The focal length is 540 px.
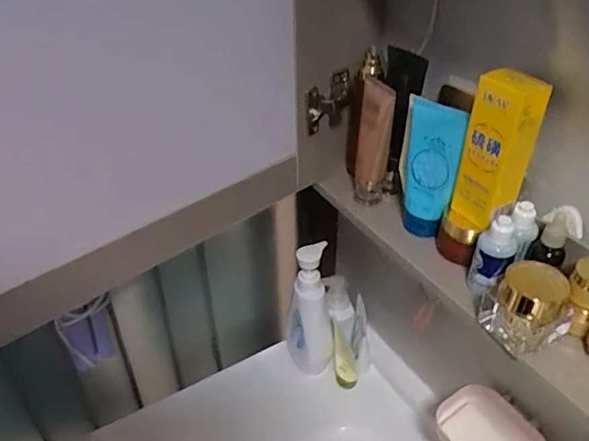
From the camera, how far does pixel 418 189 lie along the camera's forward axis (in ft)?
2.061

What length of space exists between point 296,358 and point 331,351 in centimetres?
6.5

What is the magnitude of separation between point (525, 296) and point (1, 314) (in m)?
0.478

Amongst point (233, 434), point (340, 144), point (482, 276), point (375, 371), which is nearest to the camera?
point (482, 276)

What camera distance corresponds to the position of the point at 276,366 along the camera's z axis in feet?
3.201

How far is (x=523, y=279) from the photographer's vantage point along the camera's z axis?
1.640 feet

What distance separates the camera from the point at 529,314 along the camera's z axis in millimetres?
495

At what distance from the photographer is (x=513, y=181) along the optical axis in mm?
553

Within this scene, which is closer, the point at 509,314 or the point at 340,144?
the point at 509,314

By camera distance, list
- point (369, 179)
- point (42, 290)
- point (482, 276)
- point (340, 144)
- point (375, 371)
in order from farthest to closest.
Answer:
point (375, 371)
point (340, 144)
point (369, 179)
point (482, 276)
point (42, 290)

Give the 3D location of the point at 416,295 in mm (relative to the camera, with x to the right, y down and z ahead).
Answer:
(174, 107, 769)

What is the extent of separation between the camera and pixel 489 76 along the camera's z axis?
51.7 centimetres

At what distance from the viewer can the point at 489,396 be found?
0.732 meters

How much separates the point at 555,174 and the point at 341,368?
1.741 ft

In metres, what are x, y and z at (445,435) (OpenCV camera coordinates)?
(0.201, 0.287, 0.720)

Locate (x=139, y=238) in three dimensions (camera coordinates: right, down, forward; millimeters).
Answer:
(-159, 19, 554)

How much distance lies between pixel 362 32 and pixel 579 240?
0.439m

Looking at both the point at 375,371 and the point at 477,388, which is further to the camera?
the point at 375,371

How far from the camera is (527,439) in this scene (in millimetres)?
707

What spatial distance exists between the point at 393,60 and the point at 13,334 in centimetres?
50.9

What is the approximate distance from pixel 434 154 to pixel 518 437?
40.1 cm

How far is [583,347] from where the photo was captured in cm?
51.9
